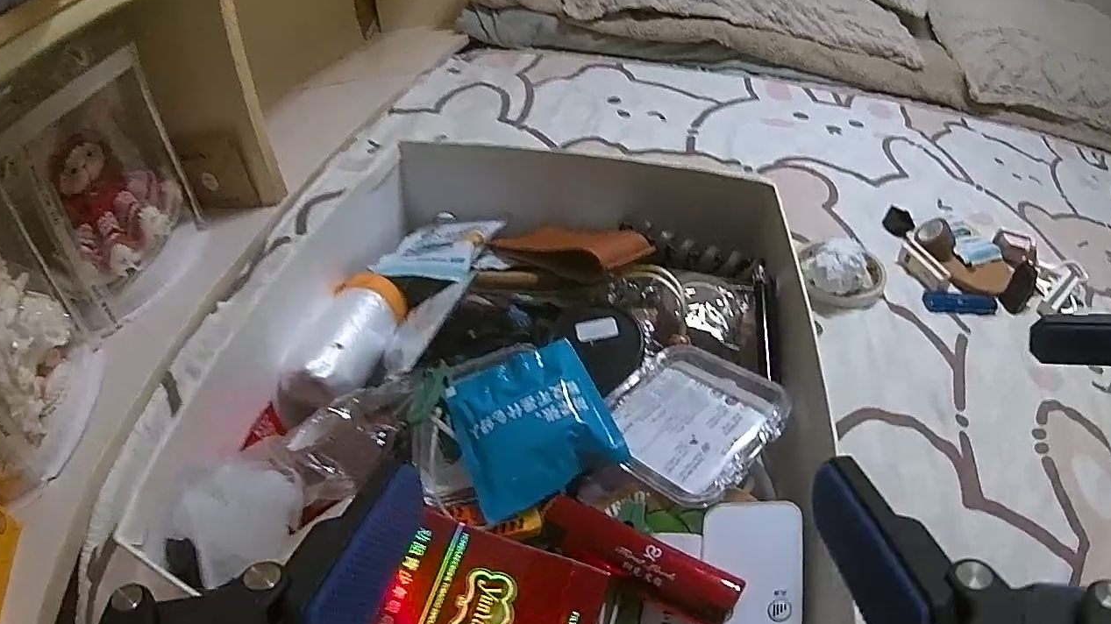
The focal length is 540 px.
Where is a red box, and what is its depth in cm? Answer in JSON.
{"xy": [478, 610], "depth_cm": 15.8}
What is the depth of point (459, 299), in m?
0.262
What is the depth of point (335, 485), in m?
0.183
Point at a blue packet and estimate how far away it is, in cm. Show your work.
Pixel: (530, 418)
Edges: (459, 454), (599, 391)
Size in the image = sqrt((599 - 459)**2 + (454 - 391)**2) = 154 px
True size ~ 6.6 cm
Distance from the camera = focal length * true size / size in the image = 540 * 6.6 / 154 = 23.1 cm
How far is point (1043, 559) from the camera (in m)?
0.240
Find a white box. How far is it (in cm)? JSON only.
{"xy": [784, 278], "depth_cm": 28.6}
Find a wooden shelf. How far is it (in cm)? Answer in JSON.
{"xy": [250, 7], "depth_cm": 57.3}
